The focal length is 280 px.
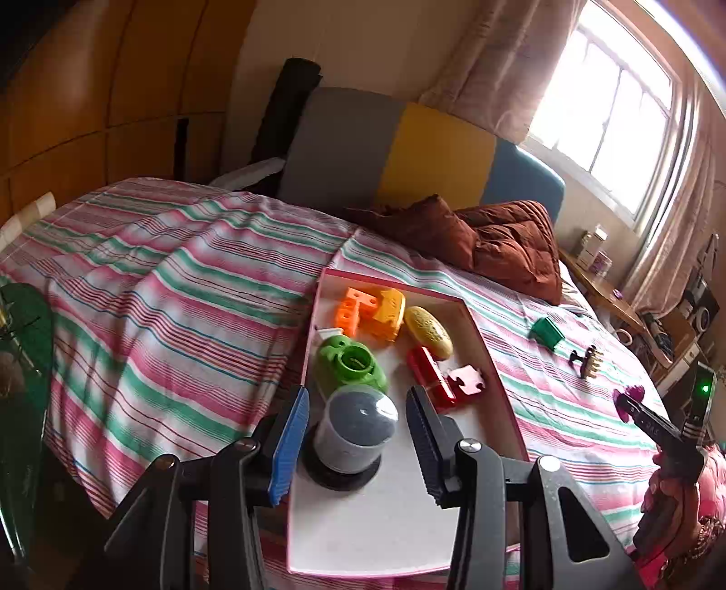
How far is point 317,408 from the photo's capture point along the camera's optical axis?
21.3 centimetres

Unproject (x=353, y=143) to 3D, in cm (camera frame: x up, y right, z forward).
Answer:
(64.4, -1.3, 89.1)

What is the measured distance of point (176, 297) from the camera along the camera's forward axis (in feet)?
0.87

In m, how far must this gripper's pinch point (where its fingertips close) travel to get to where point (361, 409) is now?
0.03

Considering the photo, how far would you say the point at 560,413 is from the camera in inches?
11.26

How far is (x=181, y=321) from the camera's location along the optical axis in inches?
9.61

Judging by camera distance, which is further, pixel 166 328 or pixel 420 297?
pixel 420 297

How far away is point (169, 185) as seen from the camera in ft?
1.66

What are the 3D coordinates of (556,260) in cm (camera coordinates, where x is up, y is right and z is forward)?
(14.7, 51.8, 57.7)

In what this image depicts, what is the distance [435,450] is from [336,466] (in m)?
0.10

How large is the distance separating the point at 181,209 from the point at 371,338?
40.5 cm

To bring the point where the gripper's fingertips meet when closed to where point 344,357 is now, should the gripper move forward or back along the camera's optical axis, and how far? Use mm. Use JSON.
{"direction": "forward", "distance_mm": 86}

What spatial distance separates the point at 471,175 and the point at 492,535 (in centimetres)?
109.5

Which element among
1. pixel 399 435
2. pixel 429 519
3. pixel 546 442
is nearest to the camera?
pixel 429 519

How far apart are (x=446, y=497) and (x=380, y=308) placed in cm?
24.2

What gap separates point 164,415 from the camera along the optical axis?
167 millimetres

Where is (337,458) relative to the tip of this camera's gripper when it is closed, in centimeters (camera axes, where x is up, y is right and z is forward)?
(-4.8, -1.1, 1.7)

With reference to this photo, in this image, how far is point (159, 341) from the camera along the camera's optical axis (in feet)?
0.71

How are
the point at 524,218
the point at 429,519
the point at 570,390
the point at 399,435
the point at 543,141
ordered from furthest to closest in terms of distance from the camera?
1. the point at 543,141
2. the point at 524,218
3. the point at 570,390
4. the point at 399,435
5. the point at 429,519

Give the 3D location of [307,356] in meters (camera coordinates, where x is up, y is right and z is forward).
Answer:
(-0.031, -0.038, 0.215)

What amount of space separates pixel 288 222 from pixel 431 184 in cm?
68.0

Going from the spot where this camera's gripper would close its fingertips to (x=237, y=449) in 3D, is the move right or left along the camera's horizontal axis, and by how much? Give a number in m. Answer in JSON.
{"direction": "left", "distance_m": 0.035}

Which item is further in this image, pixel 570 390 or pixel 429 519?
pixel 570 390

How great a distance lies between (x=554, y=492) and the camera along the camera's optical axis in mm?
48

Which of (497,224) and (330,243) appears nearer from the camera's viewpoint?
(330,243)

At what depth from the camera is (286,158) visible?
0.94 meters

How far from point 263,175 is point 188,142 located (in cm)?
53.0
